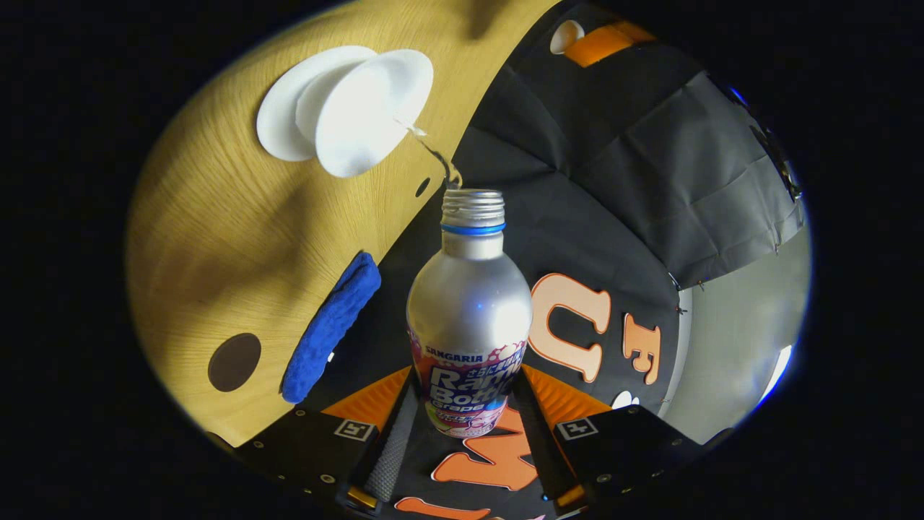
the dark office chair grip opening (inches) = Not found
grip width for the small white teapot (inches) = Not in frame
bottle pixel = (469, 303)
